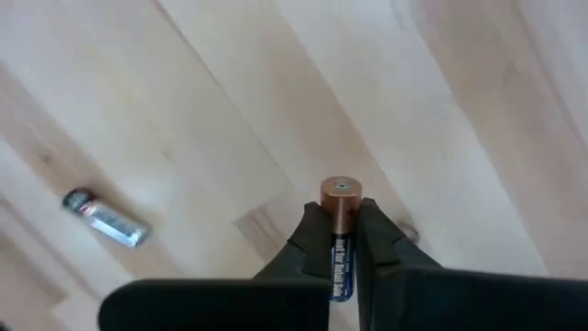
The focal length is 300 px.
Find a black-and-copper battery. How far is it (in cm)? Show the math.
Pixel: (340, 188)
Edges: (341, 176), (341, 301)
Size in the image = 301 - 176 = 125 px
True size ≈ 4.0 cm
Depth = focal length · true size / size in the image = 300 · 4.0 / 125 = 9.6 cm
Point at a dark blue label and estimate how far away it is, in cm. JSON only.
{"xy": [342, 246], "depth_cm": 8.0}
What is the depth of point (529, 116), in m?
0.128
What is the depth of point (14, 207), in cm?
18.8
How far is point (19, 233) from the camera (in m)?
0.195
